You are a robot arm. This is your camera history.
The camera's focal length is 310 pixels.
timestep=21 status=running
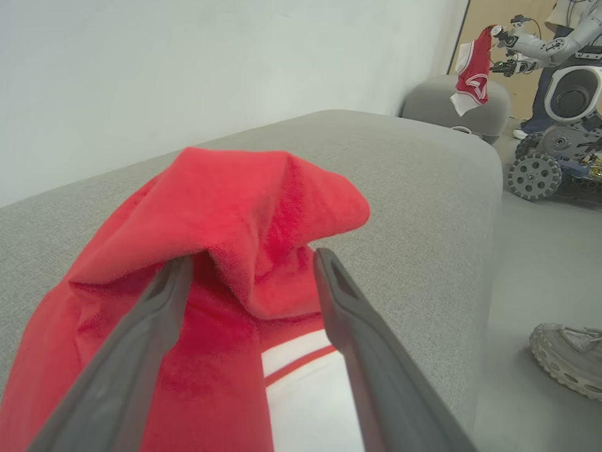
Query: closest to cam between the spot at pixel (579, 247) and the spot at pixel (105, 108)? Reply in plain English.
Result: the spot at pixel (105, 108)
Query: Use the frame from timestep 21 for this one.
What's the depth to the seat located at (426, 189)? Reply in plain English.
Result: Around 46.2 cm.
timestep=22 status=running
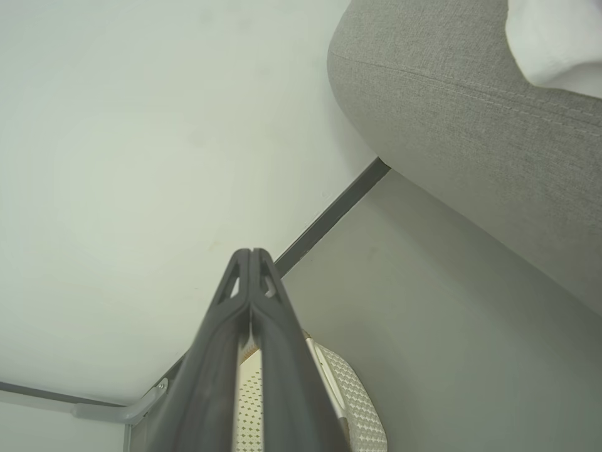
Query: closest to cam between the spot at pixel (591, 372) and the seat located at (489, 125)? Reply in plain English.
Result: The seat located at (489, 125), by the look of it.
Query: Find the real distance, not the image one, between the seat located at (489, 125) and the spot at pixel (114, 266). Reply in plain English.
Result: My estimate is 69.0 cm.
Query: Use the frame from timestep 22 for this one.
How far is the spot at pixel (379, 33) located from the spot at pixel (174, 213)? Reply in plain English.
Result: Roughly 46.5 cm.
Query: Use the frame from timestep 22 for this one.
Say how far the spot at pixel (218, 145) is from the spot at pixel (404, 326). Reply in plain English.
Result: Estimated: 45.2 cm.
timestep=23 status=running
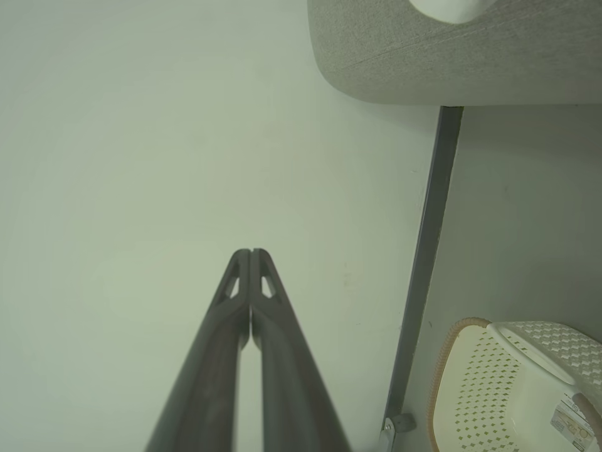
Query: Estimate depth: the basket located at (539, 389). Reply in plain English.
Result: I'd say 51.4 cm.
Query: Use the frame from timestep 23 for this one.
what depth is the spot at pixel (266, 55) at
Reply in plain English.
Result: Depth: 51.5 cm.
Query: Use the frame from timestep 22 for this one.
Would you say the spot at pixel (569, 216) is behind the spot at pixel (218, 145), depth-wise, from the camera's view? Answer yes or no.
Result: no
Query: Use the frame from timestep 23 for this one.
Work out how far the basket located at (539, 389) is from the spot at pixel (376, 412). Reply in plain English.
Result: ~52.0 cm
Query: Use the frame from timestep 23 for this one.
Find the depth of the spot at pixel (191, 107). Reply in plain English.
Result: Around 51.0 cm.
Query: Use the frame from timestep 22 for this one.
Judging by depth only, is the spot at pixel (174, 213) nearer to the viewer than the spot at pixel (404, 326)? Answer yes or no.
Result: no
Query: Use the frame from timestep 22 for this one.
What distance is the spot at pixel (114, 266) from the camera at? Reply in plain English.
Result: Estimated at 63.4 cm.
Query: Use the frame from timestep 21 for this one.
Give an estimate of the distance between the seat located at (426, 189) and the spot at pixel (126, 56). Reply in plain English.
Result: It comes to 49.2 cm.
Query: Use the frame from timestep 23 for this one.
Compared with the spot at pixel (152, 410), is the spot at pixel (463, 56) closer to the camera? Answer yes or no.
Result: yes
